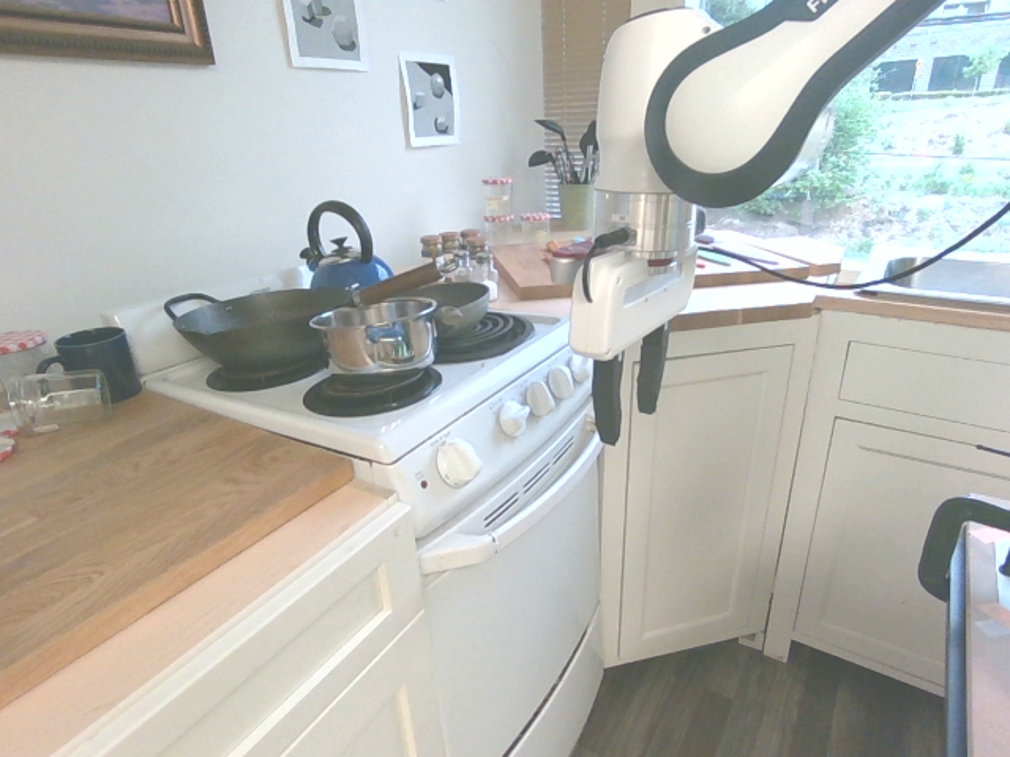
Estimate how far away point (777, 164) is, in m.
0.37
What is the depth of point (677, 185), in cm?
41.4
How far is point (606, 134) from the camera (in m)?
0.50
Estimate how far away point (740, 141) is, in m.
0.37
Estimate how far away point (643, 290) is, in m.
0.53
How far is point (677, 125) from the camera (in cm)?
38.2
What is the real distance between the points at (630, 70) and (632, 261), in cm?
14.2
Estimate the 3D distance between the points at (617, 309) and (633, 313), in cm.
3.3
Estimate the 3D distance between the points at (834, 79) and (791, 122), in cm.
2.9
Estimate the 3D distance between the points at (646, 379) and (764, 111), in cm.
31.6
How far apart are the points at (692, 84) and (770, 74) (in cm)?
4.4
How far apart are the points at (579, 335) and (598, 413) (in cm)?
10.2
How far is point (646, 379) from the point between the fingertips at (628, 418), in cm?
4.9
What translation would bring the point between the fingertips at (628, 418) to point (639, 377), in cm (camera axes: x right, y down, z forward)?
1.6, -4.1, 2.4
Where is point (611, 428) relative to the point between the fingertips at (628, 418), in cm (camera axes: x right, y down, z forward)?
-2.5, 0.6, -4.4
